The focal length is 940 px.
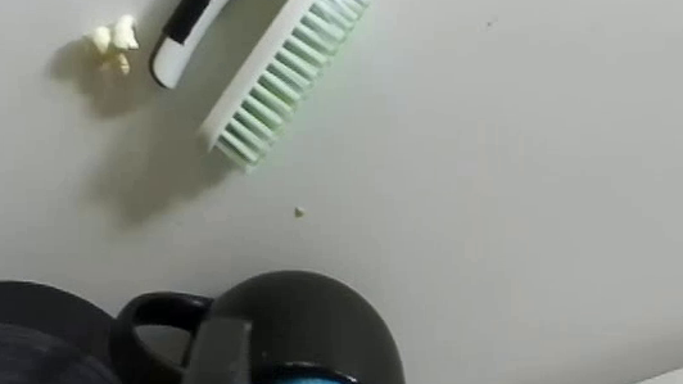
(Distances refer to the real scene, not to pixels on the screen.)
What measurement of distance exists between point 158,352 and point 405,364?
0.131 meters

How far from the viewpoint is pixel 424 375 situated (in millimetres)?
499

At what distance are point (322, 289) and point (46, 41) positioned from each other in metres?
0.168

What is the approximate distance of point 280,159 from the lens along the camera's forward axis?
45.3 centimetres

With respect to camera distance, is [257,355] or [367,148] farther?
[367,148]

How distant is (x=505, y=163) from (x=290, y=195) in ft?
0.347

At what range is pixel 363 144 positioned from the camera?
0.454 m

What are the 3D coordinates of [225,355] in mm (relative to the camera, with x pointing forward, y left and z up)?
(142, 18, -25)

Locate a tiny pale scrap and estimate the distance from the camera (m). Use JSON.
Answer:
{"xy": [112, 41], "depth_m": 0.416}

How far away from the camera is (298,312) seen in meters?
0.410

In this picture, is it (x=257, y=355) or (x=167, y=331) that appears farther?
(x=167, y=331)

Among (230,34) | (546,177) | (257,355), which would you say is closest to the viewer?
(257,355)

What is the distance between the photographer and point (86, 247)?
0.459 meters

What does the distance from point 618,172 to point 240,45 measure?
19.5cm

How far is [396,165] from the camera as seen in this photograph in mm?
459

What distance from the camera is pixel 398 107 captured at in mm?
450

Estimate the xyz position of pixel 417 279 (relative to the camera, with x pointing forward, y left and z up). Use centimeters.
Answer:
(48.0, -3.9, -4.5)

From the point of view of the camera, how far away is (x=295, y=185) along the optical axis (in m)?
0.458
